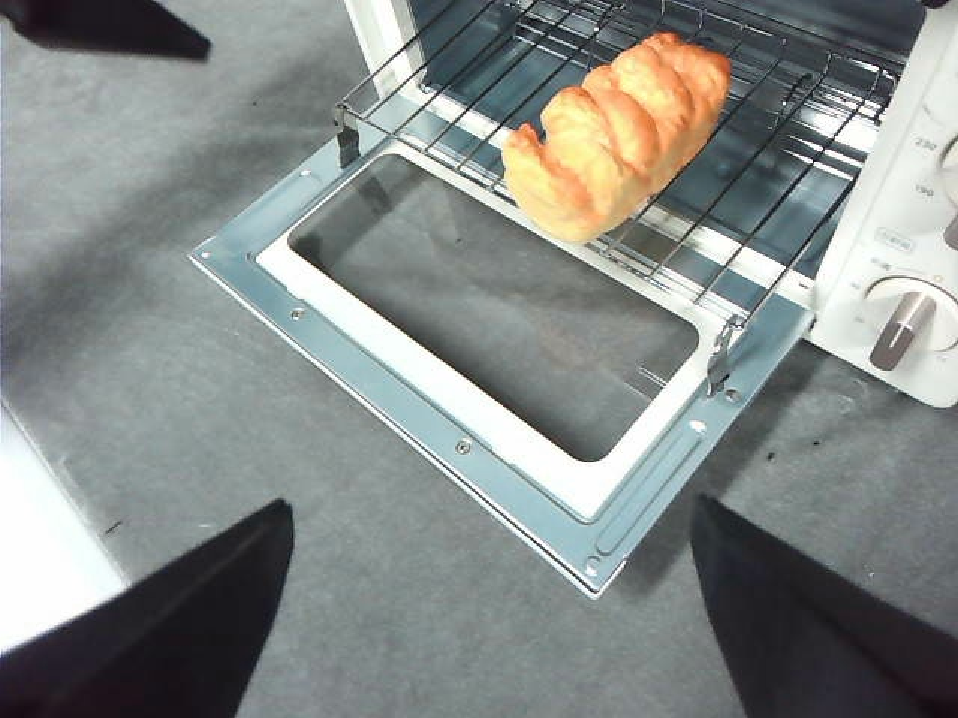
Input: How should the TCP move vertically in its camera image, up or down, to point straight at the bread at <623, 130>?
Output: Up.
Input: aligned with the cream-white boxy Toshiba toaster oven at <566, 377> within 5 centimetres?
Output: Nope.
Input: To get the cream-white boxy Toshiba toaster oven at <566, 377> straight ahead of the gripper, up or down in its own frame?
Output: Down.
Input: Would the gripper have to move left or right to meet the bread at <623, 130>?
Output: Right.
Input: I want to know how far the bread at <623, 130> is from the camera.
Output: 27.0 centimetres.
